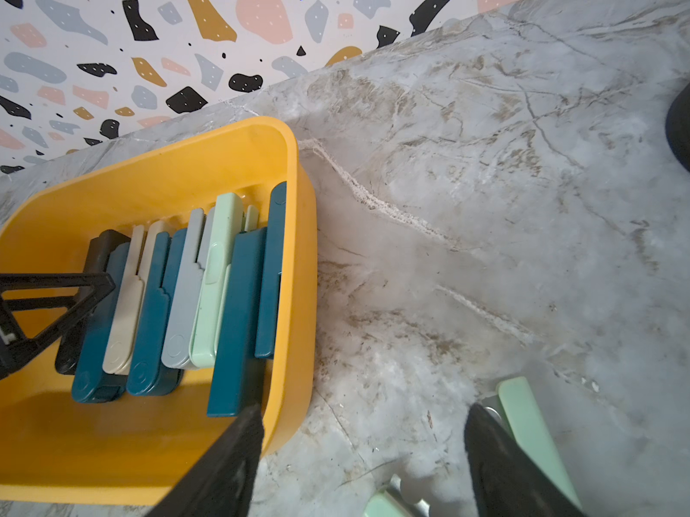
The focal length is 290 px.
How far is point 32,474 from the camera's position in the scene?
20.3 centimetres

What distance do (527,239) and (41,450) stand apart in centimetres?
41.4

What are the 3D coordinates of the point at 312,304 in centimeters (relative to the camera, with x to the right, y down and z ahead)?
(-2.3, 3.1, 20.9)

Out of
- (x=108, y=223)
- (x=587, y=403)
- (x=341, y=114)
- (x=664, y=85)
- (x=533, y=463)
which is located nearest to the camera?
(x=533, y=463)

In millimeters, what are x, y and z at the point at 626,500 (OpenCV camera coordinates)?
(146, 117, 140)

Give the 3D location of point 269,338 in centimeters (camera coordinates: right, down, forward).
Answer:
(-5.3, 5.3, 21.1)

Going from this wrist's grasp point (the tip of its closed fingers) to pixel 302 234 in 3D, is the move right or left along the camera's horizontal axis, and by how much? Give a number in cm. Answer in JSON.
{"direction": "left", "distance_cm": 3.6}

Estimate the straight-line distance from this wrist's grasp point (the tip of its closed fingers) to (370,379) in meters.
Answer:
0.118

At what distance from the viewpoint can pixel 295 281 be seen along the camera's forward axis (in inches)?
7.07

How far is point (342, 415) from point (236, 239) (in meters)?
0.157

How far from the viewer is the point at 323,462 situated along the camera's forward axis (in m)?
0.201

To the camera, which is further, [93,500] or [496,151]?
[496,151]

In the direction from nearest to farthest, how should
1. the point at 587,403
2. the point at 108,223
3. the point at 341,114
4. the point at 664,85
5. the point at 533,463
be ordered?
the point at 533,463, the point at 587,403, the point at 664,85, the point at 341,114, the point at 108,223

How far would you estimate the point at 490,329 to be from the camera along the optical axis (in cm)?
19.1

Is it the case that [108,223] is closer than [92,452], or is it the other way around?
[92,452]

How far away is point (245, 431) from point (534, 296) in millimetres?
189

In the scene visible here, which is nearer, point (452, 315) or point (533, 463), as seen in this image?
point (533, 463)

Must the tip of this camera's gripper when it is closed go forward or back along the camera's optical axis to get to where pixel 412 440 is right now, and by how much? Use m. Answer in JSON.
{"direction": "forward", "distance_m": 0.090}

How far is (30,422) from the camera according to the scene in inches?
11.54

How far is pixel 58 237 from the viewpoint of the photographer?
1.162 ft

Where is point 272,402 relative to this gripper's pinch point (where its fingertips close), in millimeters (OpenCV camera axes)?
(-44, 19, 57)

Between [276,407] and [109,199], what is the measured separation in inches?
12.20

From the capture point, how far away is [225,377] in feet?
0.683

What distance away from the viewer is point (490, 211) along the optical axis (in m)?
0.219

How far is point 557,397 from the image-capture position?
6.50 inches

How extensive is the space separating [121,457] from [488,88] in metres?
0.406

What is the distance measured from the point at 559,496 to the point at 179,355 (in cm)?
24.8
